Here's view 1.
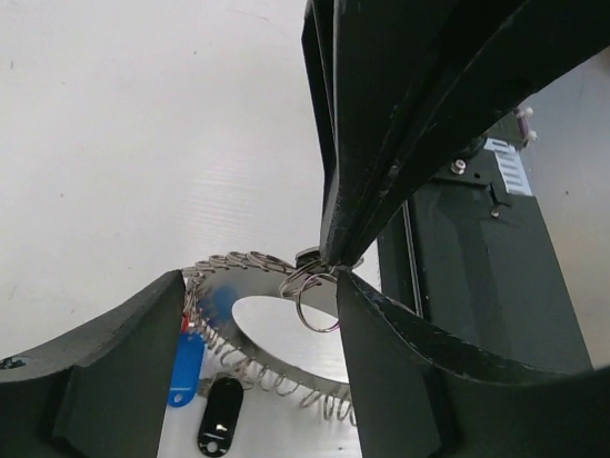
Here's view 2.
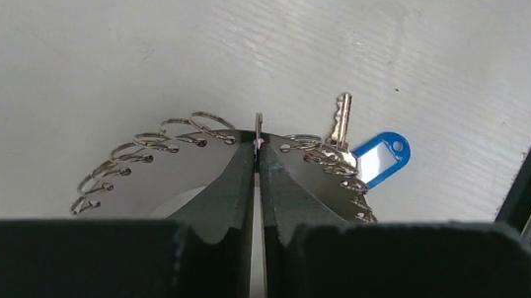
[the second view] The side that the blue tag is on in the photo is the right.
